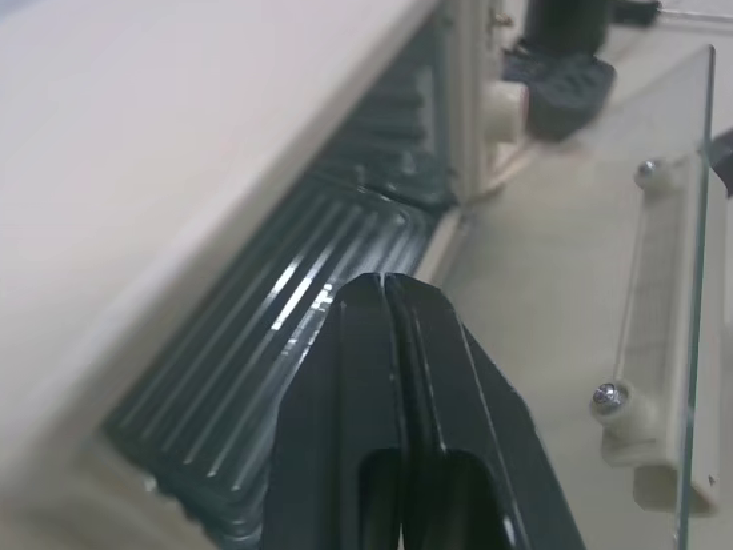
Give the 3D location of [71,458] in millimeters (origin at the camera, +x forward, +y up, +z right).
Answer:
(86, -31, -49)

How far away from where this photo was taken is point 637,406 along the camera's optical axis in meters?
0.133

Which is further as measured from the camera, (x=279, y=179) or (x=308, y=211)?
(x=308, y=211)

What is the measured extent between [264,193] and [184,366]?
7.20 inches

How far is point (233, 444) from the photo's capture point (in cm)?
23.8

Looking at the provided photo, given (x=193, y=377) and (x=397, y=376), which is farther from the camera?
(x=193, y=377)

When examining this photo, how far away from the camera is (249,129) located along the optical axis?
13.0 cm

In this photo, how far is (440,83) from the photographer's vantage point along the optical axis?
0.273m

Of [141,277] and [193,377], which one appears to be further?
[193,377]

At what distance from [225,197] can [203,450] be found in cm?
16.3

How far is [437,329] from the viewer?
7.3 cm

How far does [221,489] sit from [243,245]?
155mm

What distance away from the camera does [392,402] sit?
0.064 metres

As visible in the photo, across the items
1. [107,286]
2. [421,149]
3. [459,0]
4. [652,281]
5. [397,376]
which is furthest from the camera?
[421,149]

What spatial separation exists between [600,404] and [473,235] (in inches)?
9.01

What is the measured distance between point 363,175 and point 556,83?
0.185 m

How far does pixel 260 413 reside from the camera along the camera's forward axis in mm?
247

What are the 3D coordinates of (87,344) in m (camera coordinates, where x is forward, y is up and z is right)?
(0.089, -0.012, -0.048)

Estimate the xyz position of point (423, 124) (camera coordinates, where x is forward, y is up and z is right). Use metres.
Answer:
(0.300, 0.087, 0.032)

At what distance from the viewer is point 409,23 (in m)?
0.161

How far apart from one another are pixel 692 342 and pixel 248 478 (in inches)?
6.93

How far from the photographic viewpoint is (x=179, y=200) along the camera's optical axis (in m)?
0.115

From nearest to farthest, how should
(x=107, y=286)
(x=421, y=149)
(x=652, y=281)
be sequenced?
(x=107, y=286)
(x=652, y=281)
(x=421, y=149)
